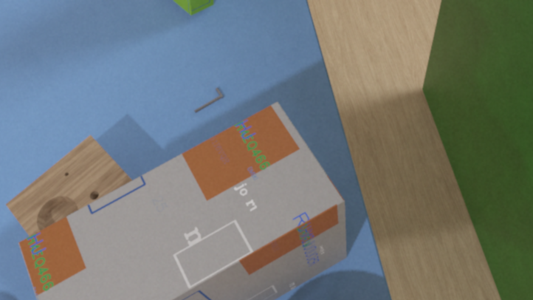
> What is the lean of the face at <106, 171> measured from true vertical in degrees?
90°
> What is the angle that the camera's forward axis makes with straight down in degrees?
29°
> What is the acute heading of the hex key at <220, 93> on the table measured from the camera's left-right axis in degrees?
31°
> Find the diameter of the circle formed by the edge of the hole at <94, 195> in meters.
0.009m
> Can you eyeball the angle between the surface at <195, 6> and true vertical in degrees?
0°
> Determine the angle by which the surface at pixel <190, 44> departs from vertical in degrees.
90°
